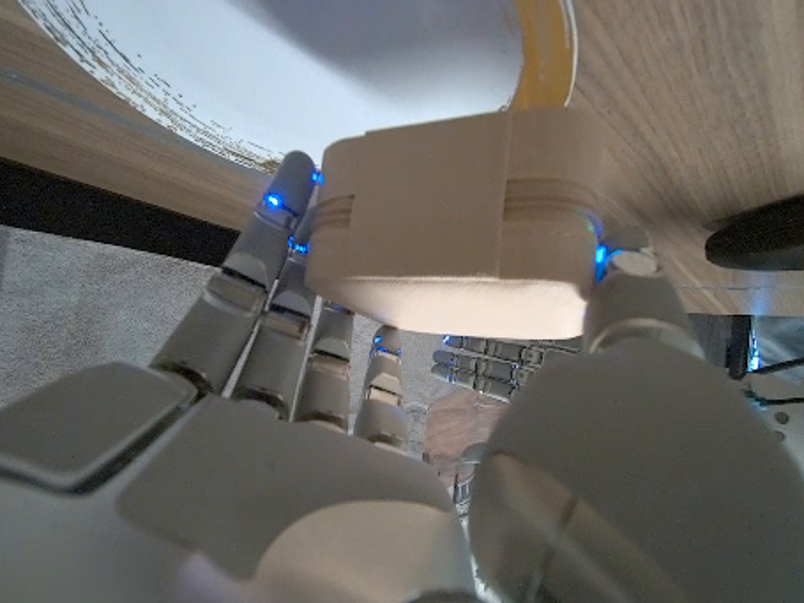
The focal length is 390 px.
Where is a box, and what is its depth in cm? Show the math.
Position in the image: (447, 223)
Edge pixels: (316, 206), (587, 227)
Size in pixels = sqrt((587 - 316)**2 + (227 - 206)**2) = 272 px
Physical size ~ 8.0 cm
Depth = focal length * physical size / size in pixels = 390 * 8.0 / 272 = 11.5 cm
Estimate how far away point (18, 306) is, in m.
0.423
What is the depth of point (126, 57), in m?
0.217
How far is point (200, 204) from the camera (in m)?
0.491
